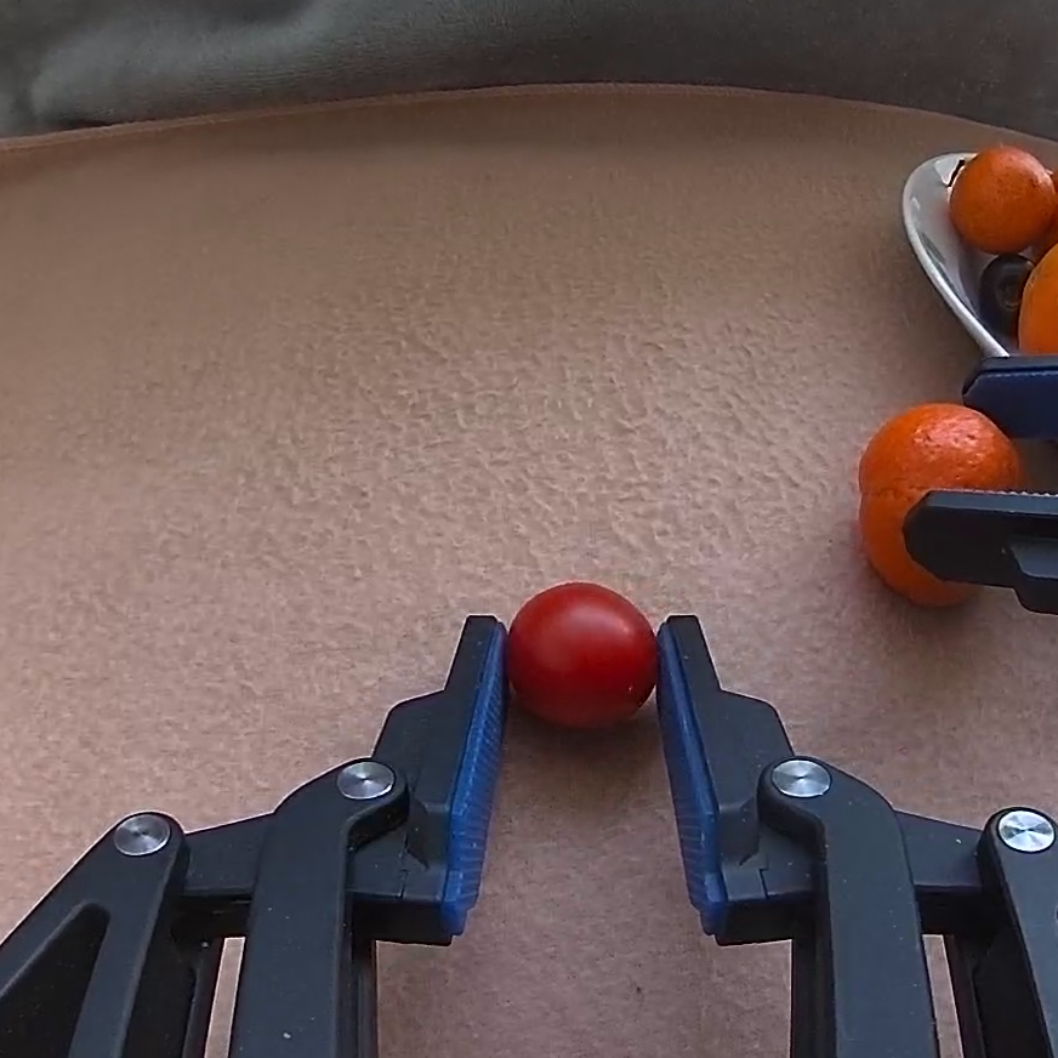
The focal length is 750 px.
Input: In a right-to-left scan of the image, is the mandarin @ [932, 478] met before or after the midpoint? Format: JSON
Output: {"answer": "before"}
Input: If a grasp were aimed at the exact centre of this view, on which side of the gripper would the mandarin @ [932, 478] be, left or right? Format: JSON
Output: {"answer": "right"}
